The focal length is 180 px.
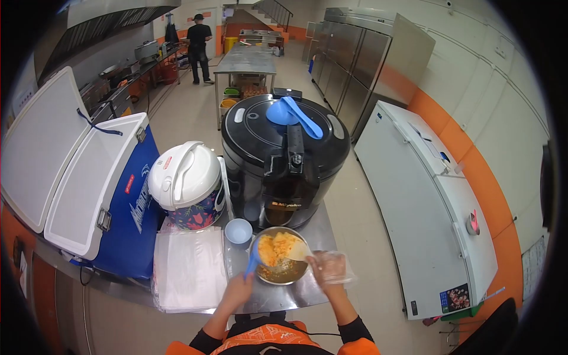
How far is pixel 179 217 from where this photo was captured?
1.657ft

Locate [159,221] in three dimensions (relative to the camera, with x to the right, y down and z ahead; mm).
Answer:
(-455, 140, 582)

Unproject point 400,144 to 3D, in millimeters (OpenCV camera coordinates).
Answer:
(1135, -378, 1361)

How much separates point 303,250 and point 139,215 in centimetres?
50.4

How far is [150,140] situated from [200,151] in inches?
8.02

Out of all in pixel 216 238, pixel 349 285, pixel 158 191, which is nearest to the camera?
pixel 158 191

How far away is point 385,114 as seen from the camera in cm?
155.8

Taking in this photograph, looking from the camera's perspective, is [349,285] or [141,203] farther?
[349,285]

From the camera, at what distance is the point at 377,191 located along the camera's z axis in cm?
173.6

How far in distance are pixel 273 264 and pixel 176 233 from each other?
39.0 centimetres

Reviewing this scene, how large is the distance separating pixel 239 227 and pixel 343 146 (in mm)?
437

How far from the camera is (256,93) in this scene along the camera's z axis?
200.9cm

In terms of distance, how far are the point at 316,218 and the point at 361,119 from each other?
1.770m

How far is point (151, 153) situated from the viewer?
520 millimetres

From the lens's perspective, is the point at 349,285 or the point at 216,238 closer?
the point at 216,238

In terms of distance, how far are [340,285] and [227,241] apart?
1.410 feet

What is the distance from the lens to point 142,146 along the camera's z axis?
0.458 m

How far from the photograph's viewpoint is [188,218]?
0.518 m

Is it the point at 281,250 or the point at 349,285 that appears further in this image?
the point at 349,285

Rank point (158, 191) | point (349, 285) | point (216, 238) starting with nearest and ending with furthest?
point (158, 191)
point (216, 238)
point (349, 285)

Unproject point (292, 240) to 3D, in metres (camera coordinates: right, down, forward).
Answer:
(0.043, 0.154, 0.489)

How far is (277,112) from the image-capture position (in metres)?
0.482

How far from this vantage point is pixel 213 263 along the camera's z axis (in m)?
0.550
